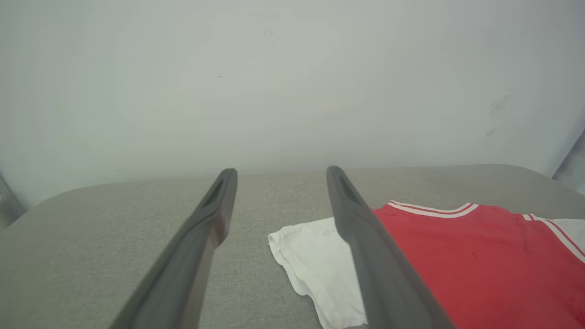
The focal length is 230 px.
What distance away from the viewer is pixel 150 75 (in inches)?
18.24

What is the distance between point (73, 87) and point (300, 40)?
1.585ft

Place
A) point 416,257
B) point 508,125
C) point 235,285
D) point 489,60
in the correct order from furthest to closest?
point 508,125 > point 489,60 > point 416,257 > point 235,285

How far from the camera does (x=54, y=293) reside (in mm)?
223

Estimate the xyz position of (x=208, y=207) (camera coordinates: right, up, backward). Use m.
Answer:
(-0.030, -0.015, -0.082)

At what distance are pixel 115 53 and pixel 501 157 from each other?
1190 mm

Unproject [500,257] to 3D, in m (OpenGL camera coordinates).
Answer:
(0.267, -0.120, -0.282)

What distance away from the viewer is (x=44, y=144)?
0.48m

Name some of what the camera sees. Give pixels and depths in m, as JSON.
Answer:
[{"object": "garment", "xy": [460, 261], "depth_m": 0.277}]

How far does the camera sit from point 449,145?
71.6cm

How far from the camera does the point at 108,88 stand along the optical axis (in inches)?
18.07

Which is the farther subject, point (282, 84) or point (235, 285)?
point (282, 84)

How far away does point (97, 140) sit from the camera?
0.51m

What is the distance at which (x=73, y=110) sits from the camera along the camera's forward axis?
1.522 feet

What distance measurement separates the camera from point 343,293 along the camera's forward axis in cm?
24.0

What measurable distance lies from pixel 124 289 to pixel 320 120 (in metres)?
0.50

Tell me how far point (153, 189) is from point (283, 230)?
0.25 metres
